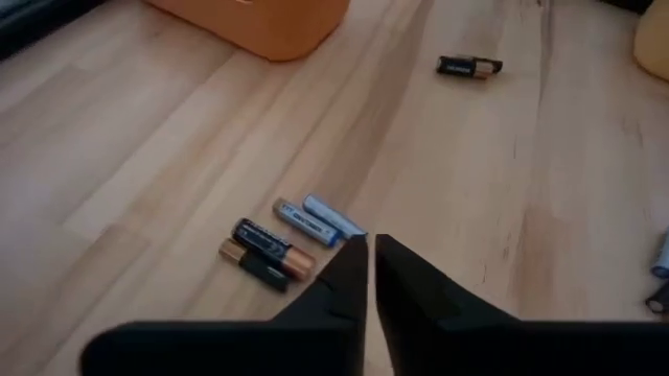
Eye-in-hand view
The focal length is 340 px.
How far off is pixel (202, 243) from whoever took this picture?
Its depth is about 19.1 centimetres.
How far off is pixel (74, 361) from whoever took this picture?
Its depth is about 15.4 centimetres.
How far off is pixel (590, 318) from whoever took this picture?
Its depth is about 19.8 centimetres.
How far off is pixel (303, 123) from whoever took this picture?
Its depth is about 25.0 centimetres.
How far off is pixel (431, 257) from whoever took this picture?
Its depth is about 20.6 centimetres.
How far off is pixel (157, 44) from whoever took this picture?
Its depth is about 27.6 centimetres.
